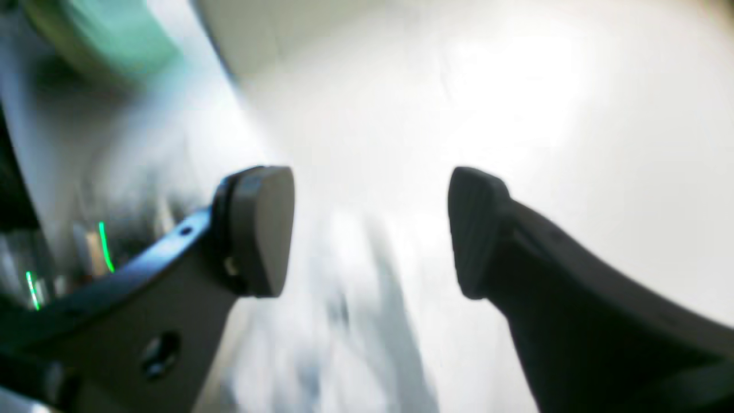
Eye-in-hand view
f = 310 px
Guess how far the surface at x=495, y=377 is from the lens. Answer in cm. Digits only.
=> 30.5
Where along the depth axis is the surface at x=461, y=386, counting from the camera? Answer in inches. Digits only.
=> 11.8
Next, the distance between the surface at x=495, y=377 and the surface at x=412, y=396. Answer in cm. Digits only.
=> 8.4
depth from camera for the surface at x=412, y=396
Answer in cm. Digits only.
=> 29.7
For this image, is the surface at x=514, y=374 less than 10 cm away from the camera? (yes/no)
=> no
